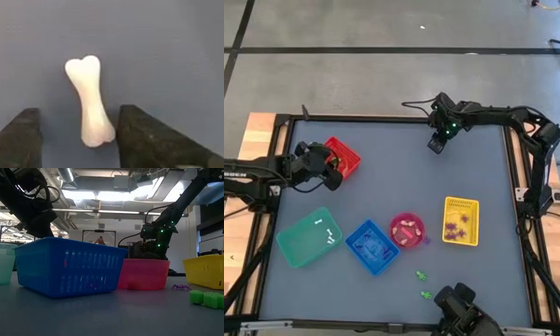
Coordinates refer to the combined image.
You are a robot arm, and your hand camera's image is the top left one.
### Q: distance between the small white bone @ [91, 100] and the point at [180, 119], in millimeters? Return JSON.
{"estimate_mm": 26}

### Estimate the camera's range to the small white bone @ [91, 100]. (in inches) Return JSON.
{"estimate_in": 4.2}

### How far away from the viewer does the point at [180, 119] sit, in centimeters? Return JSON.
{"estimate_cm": 11.2}

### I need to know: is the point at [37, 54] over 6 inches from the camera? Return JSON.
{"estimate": false}

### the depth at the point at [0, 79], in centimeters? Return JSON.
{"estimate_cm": 10.1}

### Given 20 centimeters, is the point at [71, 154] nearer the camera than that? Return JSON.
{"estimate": true}

